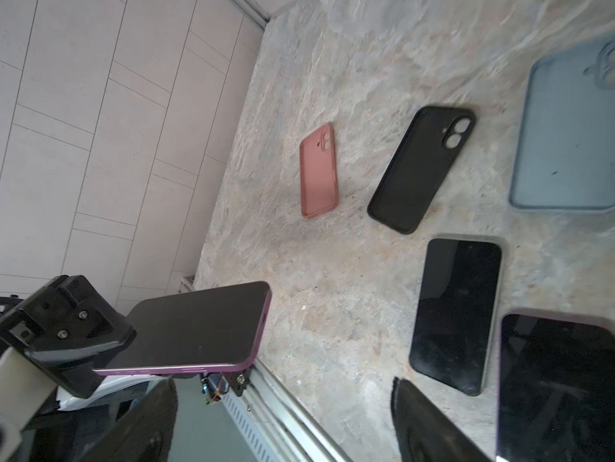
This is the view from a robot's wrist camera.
Using column numbers that increase to the right, is the column of the purple-rimmed phone @ (556, 386) the smaller number compared with the pale-rimmed phone @ (455, 313)?
No.
Is it true that the pale-rimmed phone @ (455, 313) is anywhere but the left half of the image?
Yes.
Reading the photo row by row from the top, which of the purple-rimmed phone @ (556, 386) or the pale-rimmed phone @ (455, 313) would you reach first?
The pale-rimmed phone.
If you stood in front of the camera looking at it, would the purple-rimmed phone @ (556, 386) be on your left?
Yes.
In normalised coordinates running from -1 at the left edge to +1 at the right edge, is the blue case @ (575, 126)'s horizontal coordinate positive or negative?
Positive.
Would nudging the raised phone @ (193, 330) a little to the left in the camera's view make the gap between the raised phone @ (193, 330) and the gripper larger or smaller?
Larger.
